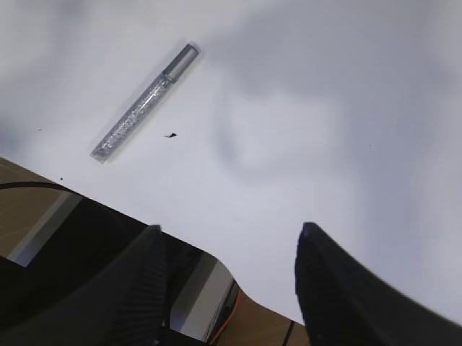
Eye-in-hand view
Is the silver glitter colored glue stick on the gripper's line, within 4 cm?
No.
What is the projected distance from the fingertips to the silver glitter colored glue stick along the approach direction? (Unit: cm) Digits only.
19.3
